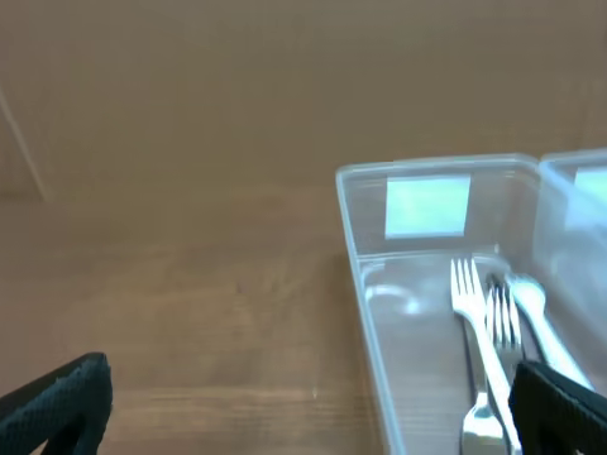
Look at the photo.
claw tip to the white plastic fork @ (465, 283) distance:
317 mm.
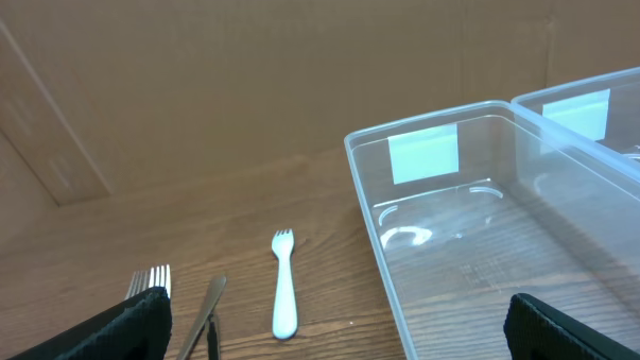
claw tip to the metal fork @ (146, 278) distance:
383 mm.
